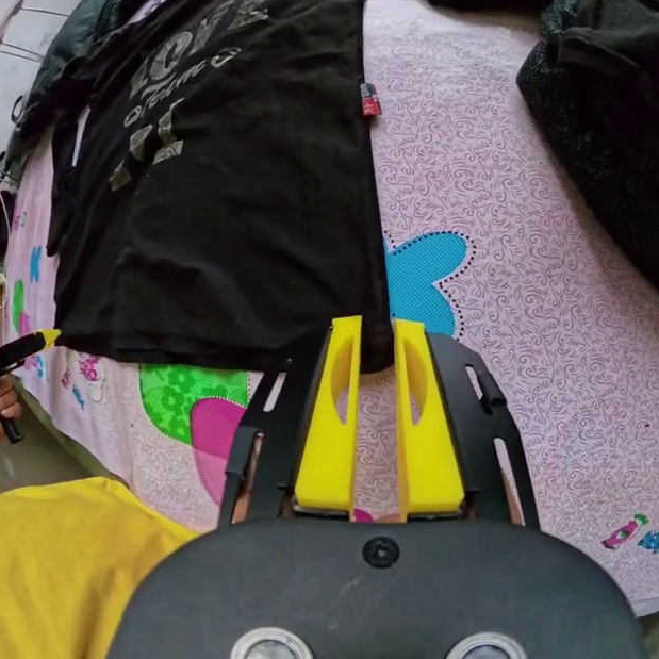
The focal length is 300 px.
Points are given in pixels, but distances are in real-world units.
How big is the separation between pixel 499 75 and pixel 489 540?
27.5 centimetres

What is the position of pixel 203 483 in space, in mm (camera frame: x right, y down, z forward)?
(-131, 154, 270)

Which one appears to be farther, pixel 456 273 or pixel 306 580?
pixel 456 273

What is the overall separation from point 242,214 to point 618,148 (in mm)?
266

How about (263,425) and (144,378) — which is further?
(144,378)

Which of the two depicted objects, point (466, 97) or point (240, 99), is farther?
point (240, 99)

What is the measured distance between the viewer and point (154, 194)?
0.263 m

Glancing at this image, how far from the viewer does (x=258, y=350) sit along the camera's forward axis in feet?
0.750

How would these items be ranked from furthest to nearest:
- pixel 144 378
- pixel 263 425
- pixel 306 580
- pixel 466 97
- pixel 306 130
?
pixel 144 378, pixel 306 130, pixel 466 97, pixel 263 425, pixel 306 580

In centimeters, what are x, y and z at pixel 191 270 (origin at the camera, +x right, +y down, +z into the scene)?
(-12.4, -5.0, 25.1)

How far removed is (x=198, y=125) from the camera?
242 millimetres

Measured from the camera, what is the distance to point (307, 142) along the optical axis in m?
0.205

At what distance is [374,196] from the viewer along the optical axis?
191 mm

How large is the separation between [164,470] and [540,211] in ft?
1.392

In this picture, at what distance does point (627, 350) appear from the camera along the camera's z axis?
0.138m

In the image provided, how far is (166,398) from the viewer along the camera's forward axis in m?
0.276

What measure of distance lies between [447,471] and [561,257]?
17.3 centimetres

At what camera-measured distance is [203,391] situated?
0.256 metres

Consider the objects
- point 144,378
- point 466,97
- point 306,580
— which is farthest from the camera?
point 144,378

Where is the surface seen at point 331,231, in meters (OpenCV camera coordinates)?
(0.000, -0.068, 0.203)

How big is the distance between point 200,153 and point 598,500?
1.494 ft

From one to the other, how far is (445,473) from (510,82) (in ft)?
0.849

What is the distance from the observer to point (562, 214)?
149mm
